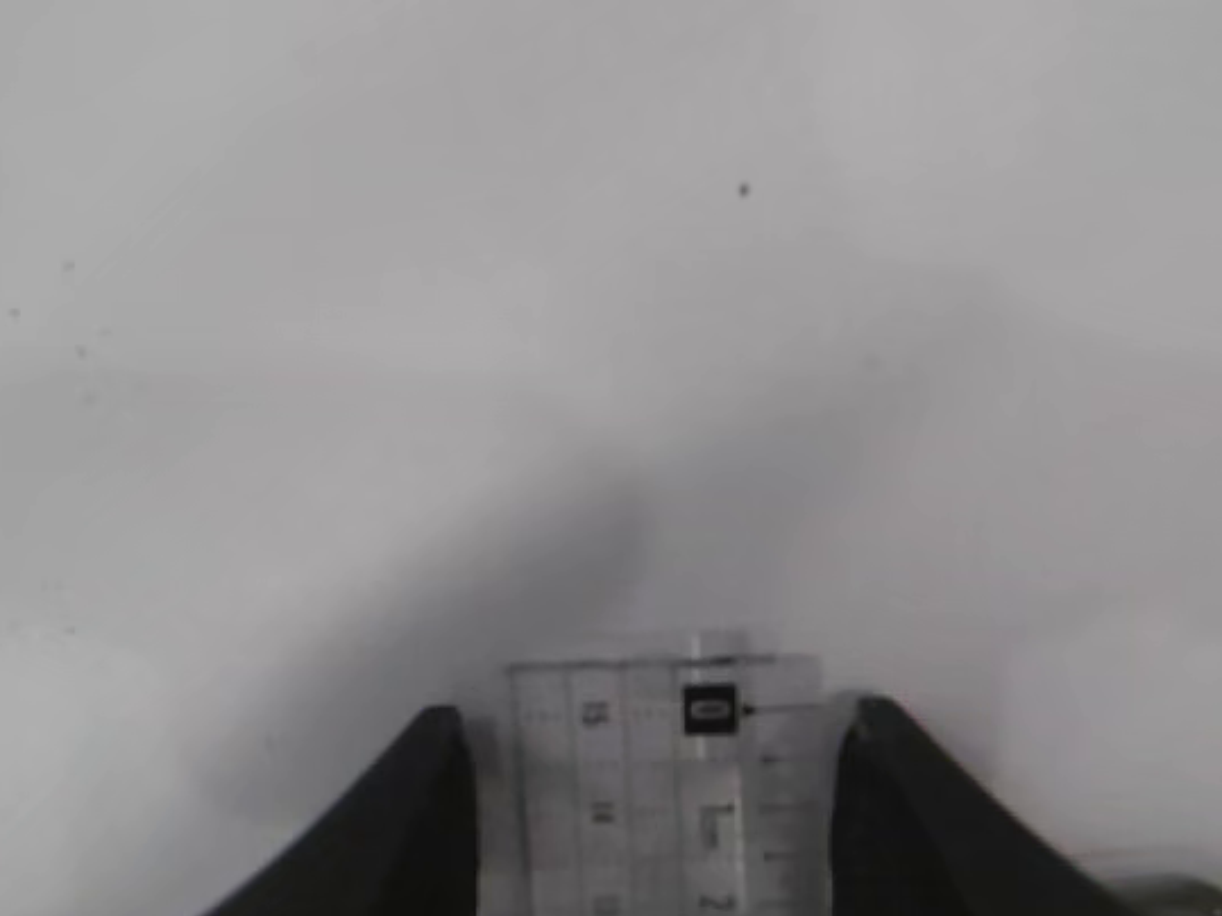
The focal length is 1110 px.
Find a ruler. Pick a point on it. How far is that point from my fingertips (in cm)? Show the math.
Where the fingertips would meet: at (650, 735), depth ≈ 12.1 cm
Ruler: at (672, 792), depth ≈ 12.1 cm
Forward = object depth - fingertip depth = 12.1 - 12.1 = 0.0 cm
Right of the fingertips ≈ 0.2 cm
Down from the fingertips ≈ 0.6 cm
Total distance = √(forward² + right² + down²) = √(0.0² + 0.2² + 0.6²) = 0.6 cm
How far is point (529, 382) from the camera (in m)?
0.113
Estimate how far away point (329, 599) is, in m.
0.118
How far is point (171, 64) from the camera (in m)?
0.109
